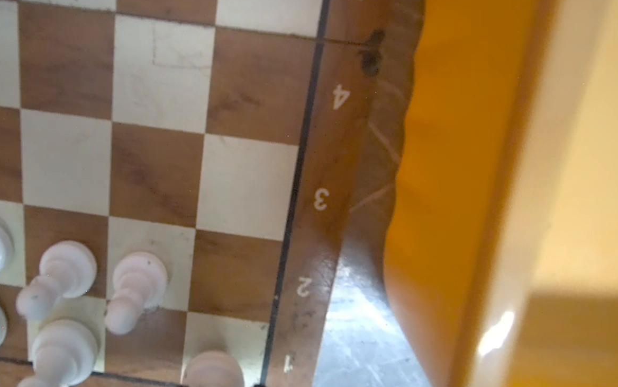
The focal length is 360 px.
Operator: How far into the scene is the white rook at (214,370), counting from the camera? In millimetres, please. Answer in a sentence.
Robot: The camera's distance to the white rook at (214,370) comes out to 96 millimetres.
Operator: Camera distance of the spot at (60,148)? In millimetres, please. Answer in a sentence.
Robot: The distance between the lens and the spot at (60,148) is 86 millimetres.
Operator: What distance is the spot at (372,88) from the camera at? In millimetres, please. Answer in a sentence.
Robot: From the look of it, the spot at (372,88) is 98 millimetres from the camera.
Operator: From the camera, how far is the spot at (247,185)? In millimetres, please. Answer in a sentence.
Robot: From where the picture was taken, the spot at (247,185) is about 98 millimetres away.
